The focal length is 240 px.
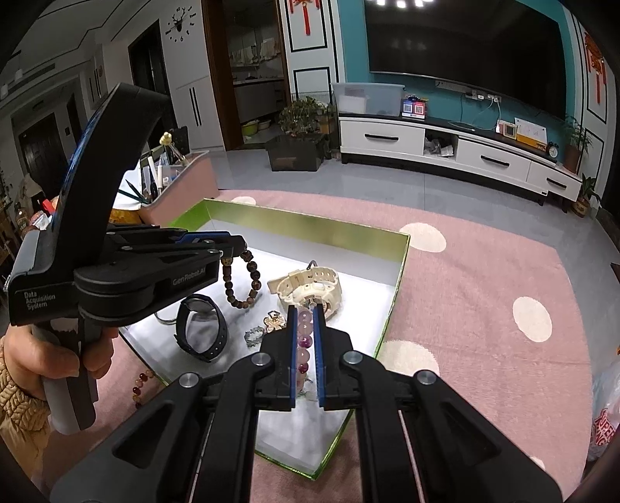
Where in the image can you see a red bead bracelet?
(142, 381)

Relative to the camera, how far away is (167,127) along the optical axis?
2847 millimetres

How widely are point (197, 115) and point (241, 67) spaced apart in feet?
4.78

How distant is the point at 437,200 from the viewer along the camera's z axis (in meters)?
1.24

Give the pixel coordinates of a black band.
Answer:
[202,327]

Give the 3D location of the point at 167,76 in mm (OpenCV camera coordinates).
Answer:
(-1738, -2187, 1995)

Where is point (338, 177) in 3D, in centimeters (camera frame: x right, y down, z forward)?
(21.6, -50.5, 156.2)

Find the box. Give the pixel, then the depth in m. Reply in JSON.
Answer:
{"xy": [306, 226], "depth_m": 0.258}

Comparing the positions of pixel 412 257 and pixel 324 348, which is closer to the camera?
pixel 324 348

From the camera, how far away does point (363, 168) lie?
5.337 ft

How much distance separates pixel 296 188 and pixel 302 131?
0.59 meters

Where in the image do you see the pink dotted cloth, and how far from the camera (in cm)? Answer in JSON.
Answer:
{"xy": [484, 310], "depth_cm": 20.7}

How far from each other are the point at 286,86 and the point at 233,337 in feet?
7.08

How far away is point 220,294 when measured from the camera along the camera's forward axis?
0.883 feet

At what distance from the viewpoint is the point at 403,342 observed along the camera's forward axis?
7.92 inches

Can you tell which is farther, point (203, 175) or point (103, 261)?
point (203, 175)

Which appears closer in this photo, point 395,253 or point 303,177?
point 395,253

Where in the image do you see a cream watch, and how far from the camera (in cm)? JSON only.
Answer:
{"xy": [310, 288], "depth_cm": 21.1}

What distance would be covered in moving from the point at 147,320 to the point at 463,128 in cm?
180.6

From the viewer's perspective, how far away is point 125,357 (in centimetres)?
20.2

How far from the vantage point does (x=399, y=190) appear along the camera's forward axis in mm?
1350

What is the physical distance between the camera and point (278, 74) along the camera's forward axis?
308.6cm
